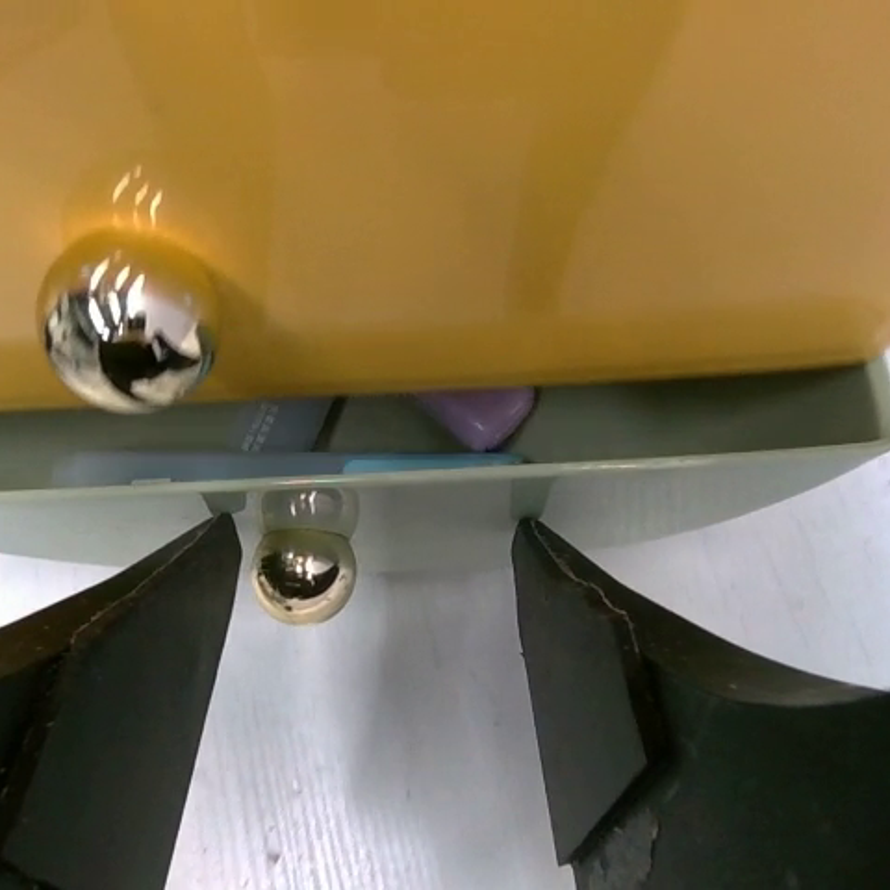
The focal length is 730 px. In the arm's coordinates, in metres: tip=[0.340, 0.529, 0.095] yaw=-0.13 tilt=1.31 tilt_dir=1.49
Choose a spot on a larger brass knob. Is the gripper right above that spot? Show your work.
Larger brass knob: pixel (127, 319)
Going straight down, the gripper lands at: (418, 604)
Error right in the image: about -0.016 m
Error up in the image: about 0.005 m
Image right, in the arm's axes = (cos(yaw), sin(yaw)) = (cos(-0.13), sin(-0.13)) = (0.992, -0.130)
Image up, in the arm's axes = (-sin(yaw), cos(yaw)) = (0.130, 0.992)
Move = error right * image right + error up * image up = -0.016 * (0.992, -0.130) + 0.005 * (0.130, 0.992) = (-0.015, 0.007) m
Goal = tip + move = (0.340, 0.529) + (-0.015, 0.007) = (0.325, 0.536) m
Distance to move = sqrt((-0.015)^2 + 0.007^2) = 0.017 m
Lined up (within 0.02 m)? 0.017 < 0.02, so yes
